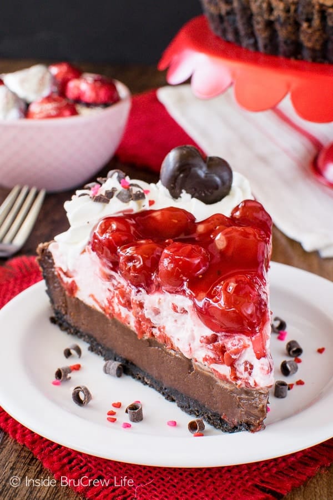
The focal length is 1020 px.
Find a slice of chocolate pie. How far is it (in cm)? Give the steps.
Position in the image: (171, 284)
Opposite edges: (109, 173), (253, 430)
Span in pixels = sqrt((253 - 109)^2 + (430 - 173)^2) = 295 px
Physical span ≈ 11.2 cm
Distance = focal length * physical span / span in pixels = 1020 * 11.2 / 295 = 38.7 cm
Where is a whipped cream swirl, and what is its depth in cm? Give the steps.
Position in the image: (151, 200)
Opposite edges: (54, 238), (249, 186)
Span in pixels = sqrt((249 - 54)^2 + (238 - 186)^2) = 202 px
Physical span ≈ 8.1 cm
Distance = focal length * physical span / span in pixels = 1020 * 8.1 / 202 = 40.9 cm
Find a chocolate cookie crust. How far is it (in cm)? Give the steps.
Position in the image: (156, 362)
Opposite edges: (38, 257), (260, 429)
Span in pixels = sqrt((260 - 38)^2 + (429 - 257)^2) = 281 px
Physical span ≈ 10.8 cm
Distance = focal length * physical span / span in pixels = 1020 * 10.8 / 281 = 39.2 cm
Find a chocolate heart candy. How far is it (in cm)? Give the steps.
Position in the image: (196, 175)
Opposite edges: (162, 164), (231, 186)
Span in pixels = sqrt((231 - 162)^2 + (186 - 164)^2) = 72 px
Physical span ≈ 3.0 cm
Distance = focal length * physical span / span in pixels = 1020 * 3.0 / 72 = 42.5 cm
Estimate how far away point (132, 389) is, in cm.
39.5
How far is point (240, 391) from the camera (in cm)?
36.5
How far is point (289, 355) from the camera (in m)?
0.404
